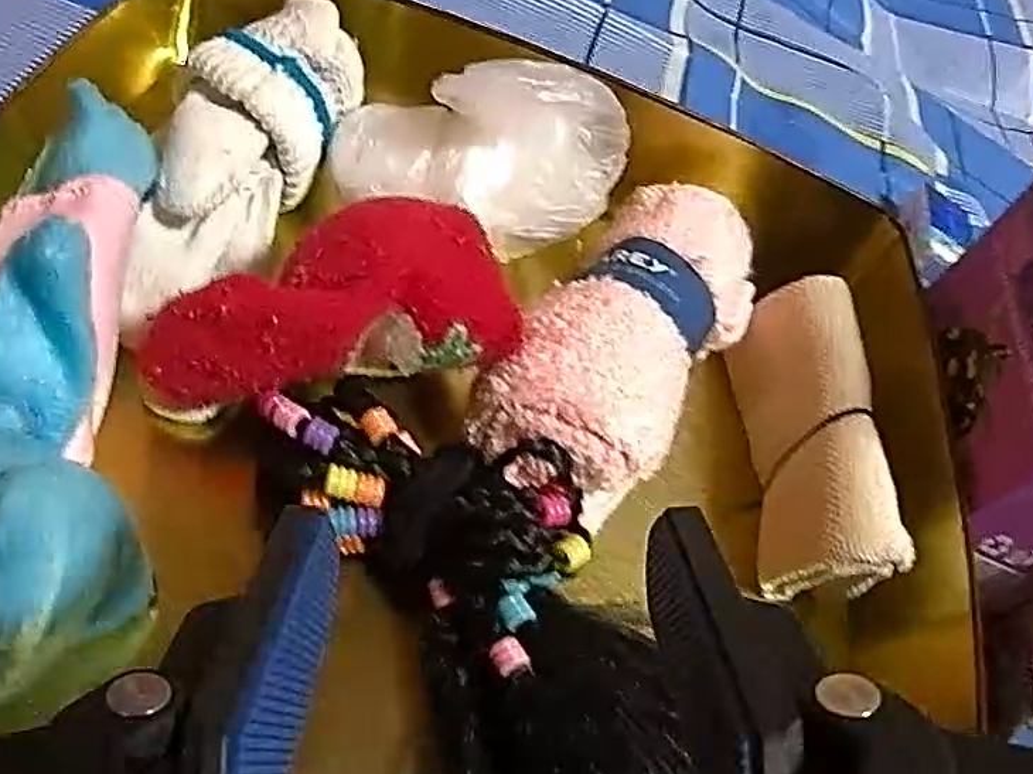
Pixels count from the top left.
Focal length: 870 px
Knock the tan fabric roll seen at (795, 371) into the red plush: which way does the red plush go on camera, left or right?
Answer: left
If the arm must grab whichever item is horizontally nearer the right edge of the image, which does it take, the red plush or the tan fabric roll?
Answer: the tan fabric roll
